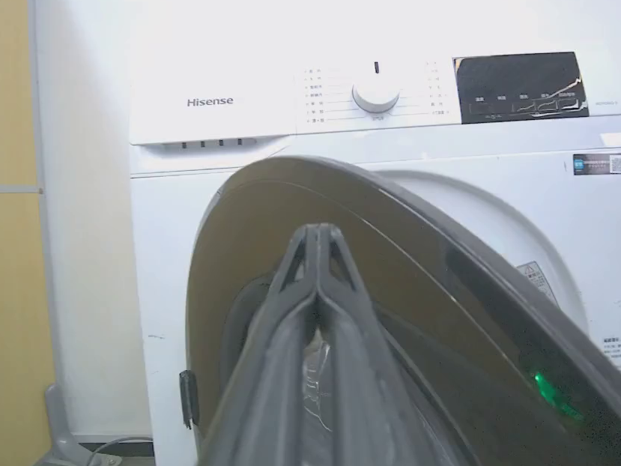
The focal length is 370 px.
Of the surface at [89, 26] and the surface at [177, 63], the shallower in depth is the surface at [177, 63].
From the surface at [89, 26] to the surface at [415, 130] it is 90.9 centimetres.
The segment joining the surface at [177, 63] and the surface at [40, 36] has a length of 75.9 centimetres.
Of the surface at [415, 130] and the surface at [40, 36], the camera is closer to the surface at [415, 130].
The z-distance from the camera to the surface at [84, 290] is 99.7 centimetres.
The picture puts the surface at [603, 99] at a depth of 40.9 centimetres.
